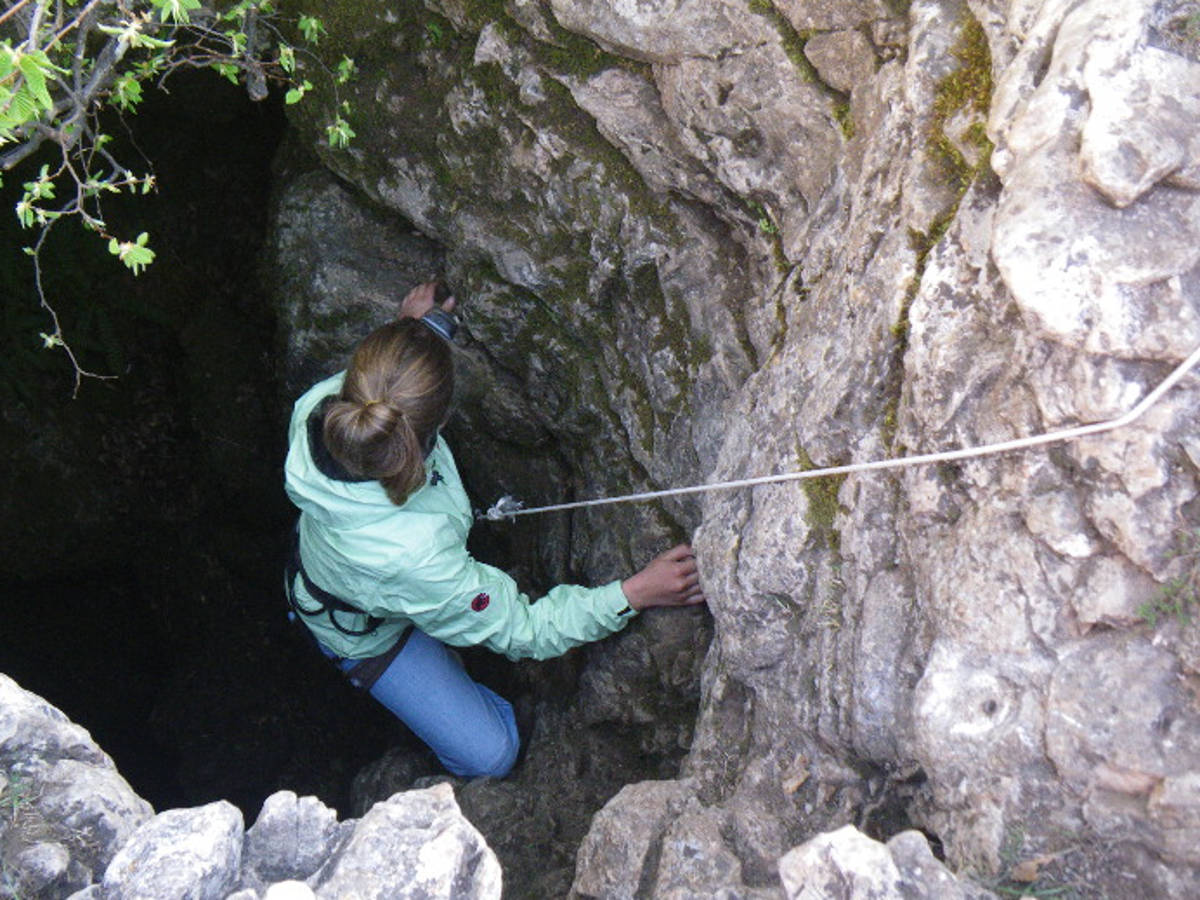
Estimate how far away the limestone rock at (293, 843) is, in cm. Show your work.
Opposite edges: (246, 833), (343, 833)
Real span: about 14.8 cm
Apparent span = 343 - 246 = 97 px
Focal length: about 1120 px
Depth = focal length * real span / apparent span = 1120 * 14.8 / 97 = 170.9 cm
